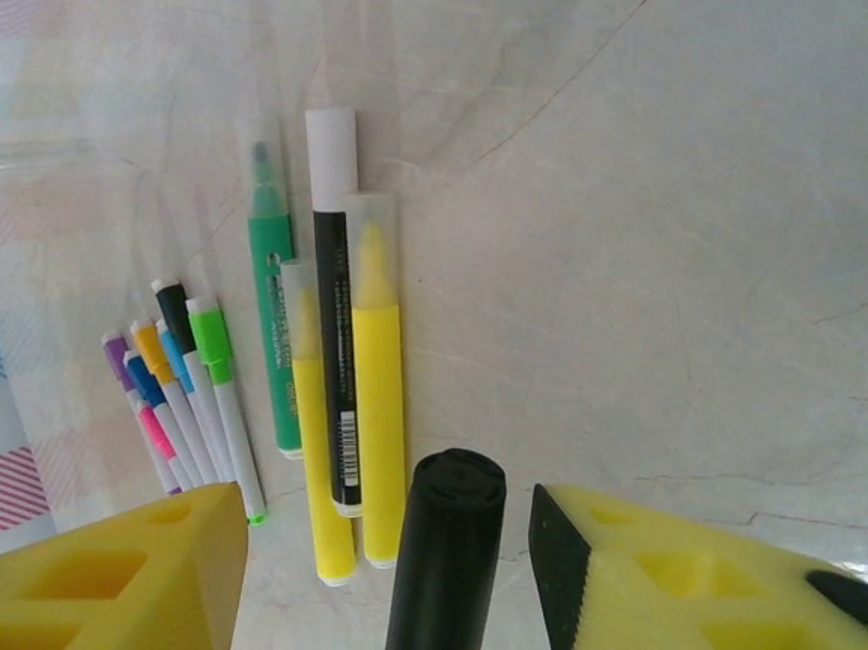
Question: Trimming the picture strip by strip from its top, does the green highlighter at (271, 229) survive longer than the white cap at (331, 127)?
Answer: yes

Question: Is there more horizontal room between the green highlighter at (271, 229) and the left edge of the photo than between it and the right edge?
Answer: no

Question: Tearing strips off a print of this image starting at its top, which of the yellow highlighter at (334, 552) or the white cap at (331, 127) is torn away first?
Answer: the white cap

